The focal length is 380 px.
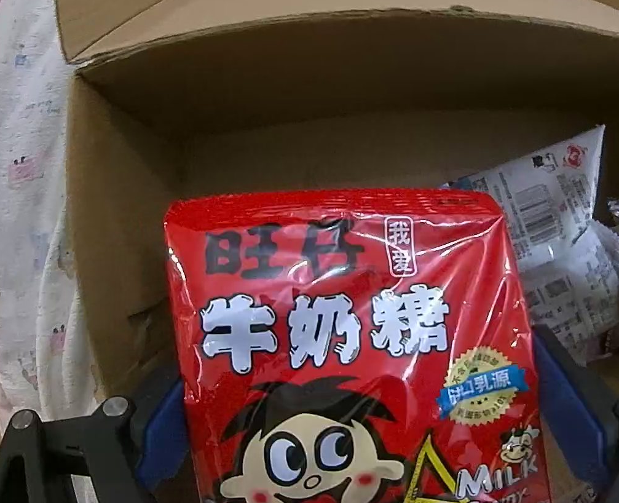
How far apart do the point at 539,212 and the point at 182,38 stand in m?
0.154

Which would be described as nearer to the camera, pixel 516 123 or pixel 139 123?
pixel 139 123

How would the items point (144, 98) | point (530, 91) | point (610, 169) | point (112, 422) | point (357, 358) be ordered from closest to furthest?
point (112, 422) < point (357, 358) < point (144, 98) < point (530, 91) < point (610, 169)

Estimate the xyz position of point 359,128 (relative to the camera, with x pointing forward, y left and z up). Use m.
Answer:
(0.191, -0.025, 0.065)

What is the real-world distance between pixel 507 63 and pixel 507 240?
7.8cm

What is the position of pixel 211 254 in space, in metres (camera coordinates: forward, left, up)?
(0.102, 0.027, -0.001)

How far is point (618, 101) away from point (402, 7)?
178 mm

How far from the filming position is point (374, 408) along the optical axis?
0.090m

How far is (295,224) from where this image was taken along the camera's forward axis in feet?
0.342

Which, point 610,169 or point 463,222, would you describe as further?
point 610,169

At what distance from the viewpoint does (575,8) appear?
10.9cm

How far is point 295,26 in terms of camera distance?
0.095m

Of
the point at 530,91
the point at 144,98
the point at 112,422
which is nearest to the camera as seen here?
the point at 112,422

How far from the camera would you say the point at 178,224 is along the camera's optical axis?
0.105 m

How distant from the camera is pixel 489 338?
94mm

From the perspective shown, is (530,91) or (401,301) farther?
(530,91)

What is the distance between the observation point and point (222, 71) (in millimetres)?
117

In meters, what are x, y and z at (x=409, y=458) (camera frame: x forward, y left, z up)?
(0.086, -0.024, -0.054)

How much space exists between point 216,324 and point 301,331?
0.022 metres

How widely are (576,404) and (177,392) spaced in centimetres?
9.8

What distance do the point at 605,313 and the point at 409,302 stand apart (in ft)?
0.383

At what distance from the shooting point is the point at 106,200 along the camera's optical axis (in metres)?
0.115

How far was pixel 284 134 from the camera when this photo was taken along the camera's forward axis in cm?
19.3
